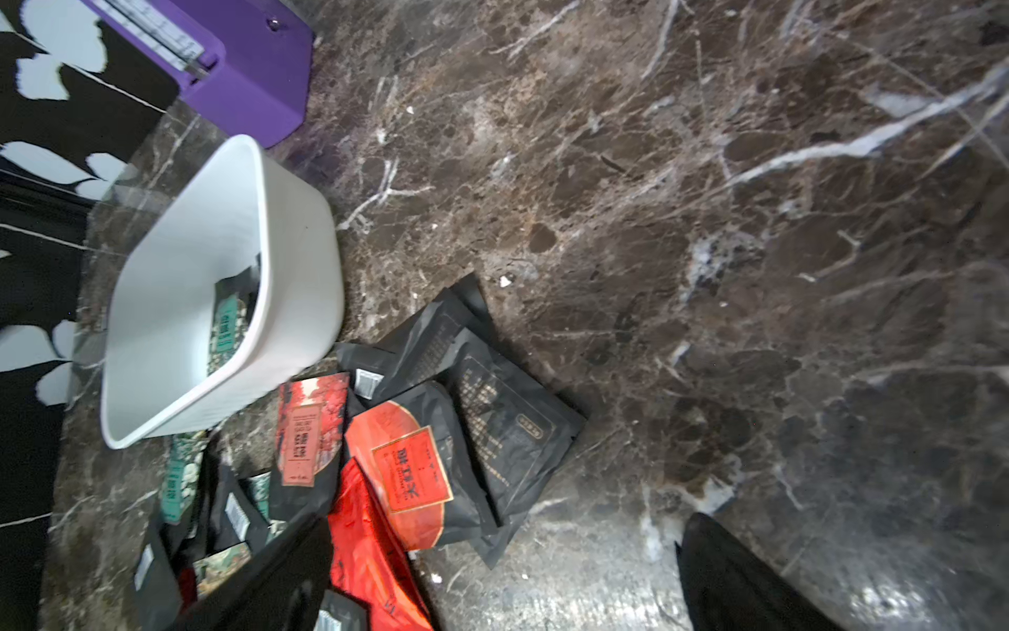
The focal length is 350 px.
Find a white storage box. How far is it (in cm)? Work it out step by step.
Location: (247, 211)
Edges: (110, 446), (319, 193)
Size in pixels = √((319 − 110)² + (446 − 193)²) = 328 px
True size ≈ 24.3 cm
Depth = focal length × true size ÷ size in pixels = 350 × 24.3 ÷ 328 = 25.9 cm
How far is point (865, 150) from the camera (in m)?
0.133
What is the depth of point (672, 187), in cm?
16.5
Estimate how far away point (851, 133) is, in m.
0.136
